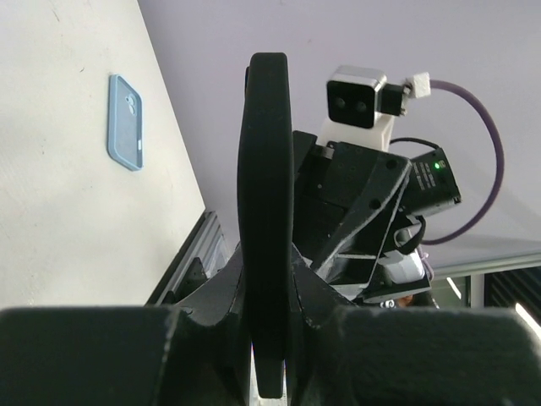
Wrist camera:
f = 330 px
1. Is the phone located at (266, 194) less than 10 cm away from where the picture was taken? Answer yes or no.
Yes.
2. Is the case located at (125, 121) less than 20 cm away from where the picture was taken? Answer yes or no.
No.
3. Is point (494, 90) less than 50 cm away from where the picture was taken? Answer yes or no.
No.
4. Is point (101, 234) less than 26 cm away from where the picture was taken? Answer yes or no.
No.
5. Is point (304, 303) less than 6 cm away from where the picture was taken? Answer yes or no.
No.
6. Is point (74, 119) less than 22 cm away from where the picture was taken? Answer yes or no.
No.
